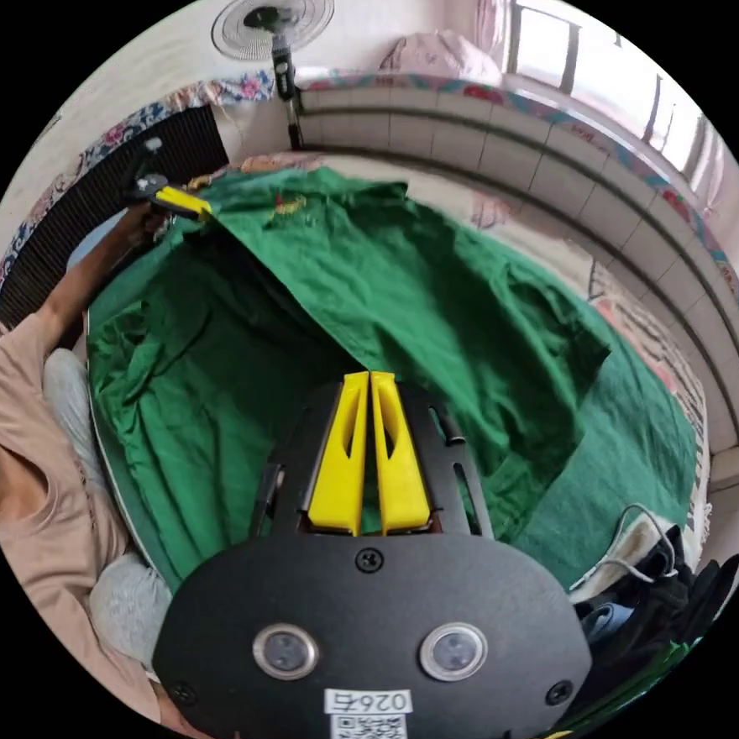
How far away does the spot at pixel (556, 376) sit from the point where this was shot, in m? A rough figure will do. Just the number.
0.28
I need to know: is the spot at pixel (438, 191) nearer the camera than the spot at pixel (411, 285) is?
no
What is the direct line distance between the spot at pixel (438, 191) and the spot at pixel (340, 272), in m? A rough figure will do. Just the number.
0.49
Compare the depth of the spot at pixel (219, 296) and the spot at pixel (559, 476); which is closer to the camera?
spot at pixel (559, 476)
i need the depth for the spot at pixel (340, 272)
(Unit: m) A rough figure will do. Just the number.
0.40
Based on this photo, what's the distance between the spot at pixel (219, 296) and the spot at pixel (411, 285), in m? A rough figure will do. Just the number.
0.36
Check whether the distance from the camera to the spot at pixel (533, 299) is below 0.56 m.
yes
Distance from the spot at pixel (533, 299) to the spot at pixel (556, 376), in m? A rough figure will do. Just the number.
0.13
